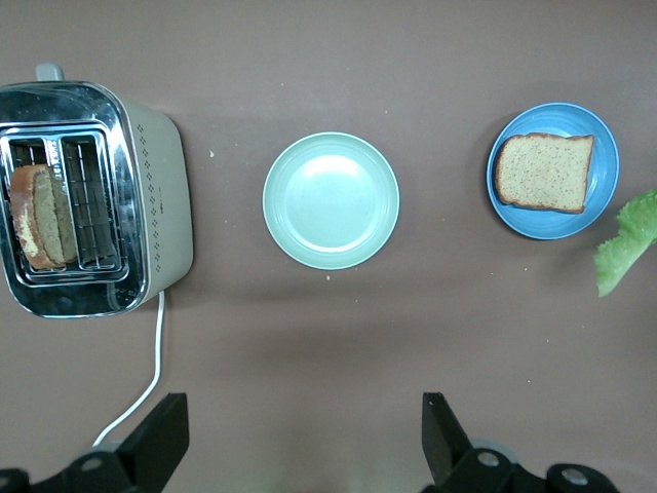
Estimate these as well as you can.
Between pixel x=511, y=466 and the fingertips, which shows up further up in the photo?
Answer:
The fingertips are further up in the photo.
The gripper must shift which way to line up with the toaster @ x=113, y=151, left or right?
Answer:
That's left.
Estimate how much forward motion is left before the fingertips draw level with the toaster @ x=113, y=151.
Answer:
Around 253 millimeters to go.
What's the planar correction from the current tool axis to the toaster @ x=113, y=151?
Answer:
Go 214 millimeters to the left and 143 millimeters up.
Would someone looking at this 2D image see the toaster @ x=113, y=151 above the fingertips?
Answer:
Yes.
